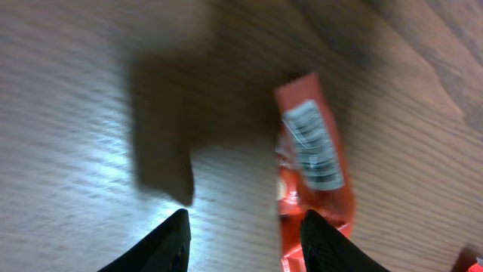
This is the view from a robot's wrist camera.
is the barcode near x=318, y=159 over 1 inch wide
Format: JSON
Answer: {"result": false}
